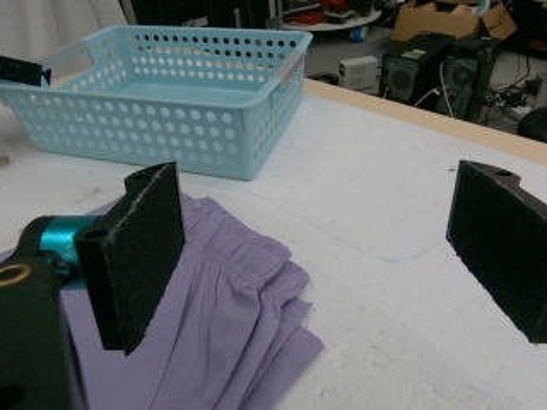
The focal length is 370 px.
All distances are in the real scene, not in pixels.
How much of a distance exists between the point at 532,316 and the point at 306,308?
6.86 inches

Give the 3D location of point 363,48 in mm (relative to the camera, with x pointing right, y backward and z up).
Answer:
(609, -2487, 1060)

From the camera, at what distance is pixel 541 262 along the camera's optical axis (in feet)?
0.249

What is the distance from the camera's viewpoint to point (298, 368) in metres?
0.215

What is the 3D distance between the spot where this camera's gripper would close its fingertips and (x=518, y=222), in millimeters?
53

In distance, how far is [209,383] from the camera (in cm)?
20.1

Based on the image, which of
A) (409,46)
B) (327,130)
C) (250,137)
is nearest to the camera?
(250,137)

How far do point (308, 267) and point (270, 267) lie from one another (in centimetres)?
3.7

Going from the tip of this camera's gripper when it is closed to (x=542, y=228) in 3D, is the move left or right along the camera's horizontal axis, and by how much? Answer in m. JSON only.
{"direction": "right", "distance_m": 0.044}

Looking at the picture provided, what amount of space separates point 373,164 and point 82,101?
0.932ft

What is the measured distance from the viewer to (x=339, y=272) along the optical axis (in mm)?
268

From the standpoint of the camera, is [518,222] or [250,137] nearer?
[518,222]

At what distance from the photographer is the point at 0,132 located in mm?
484

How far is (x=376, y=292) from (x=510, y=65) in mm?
2420

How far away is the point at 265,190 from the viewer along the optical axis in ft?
1.137

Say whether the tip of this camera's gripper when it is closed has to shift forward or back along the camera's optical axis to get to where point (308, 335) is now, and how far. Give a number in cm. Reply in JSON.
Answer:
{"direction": "forward", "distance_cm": 11.4}

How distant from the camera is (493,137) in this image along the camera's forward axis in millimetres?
407

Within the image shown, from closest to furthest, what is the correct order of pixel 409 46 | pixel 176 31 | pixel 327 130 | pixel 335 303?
pixel 335 303 < pixel 327 130 < pixel 176 31 < pixel 409 46

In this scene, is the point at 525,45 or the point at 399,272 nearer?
the point at 399,272

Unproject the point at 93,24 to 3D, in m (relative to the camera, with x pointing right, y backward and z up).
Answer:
(-0.806, -1.678, 0.808)

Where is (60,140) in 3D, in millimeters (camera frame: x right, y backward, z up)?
(-229, -406, 69)

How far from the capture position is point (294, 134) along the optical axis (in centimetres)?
42.3

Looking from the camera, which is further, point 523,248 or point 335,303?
point 335,303

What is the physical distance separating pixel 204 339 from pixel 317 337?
0.069 metres

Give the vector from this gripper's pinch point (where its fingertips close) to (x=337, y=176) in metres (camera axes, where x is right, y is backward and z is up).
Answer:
(0.049, -0.243, 0.036)

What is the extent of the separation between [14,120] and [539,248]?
0.605 metres

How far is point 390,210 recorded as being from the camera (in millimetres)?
314
